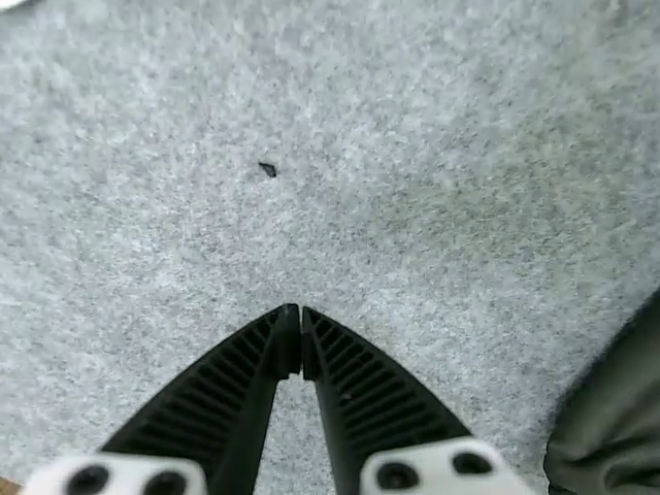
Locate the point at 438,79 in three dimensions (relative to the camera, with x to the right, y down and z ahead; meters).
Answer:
(0.037, -0.049, 0.142)

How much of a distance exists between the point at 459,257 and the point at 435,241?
12mm

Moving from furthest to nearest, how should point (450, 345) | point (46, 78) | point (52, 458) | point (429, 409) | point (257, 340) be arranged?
point (52, 458) → point (450, 345) → point (46, 78) → point (257, 340) → point (429, 409)

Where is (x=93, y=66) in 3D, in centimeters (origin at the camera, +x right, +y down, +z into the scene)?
(-6.6, -5.2, 13.8)

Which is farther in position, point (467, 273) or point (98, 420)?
point (98, 420)

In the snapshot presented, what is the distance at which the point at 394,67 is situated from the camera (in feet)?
0.458

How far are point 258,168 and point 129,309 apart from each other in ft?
0.259

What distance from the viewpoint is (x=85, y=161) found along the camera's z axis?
6.01 inches

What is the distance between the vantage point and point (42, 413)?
8.33 inches

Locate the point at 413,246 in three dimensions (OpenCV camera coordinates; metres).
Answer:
(0.035, 0.001, 0.171)

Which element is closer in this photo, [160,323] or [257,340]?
[257,340]

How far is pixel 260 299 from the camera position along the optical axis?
0.181 meters

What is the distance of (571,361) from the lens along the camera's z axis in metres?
0.202

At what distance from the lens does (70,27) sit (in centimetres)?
13.3

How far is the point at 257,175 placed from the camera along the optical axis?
0.156 meters

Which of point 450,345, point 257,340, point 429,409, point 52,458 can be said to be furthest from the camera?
point 52,458

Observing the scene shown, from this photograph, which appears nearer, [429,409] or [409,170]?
[429,409]

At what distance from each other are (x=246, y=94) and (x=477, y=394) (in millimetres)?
160

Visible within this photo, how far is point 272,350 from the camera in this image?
0.370 feet

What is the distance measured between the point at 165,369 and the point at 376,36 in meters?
0.153

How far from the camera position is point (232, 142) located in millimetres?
150

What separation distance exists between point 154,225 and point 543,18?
0.138 m

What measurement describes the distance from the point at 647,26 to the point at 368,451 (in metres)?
0.142
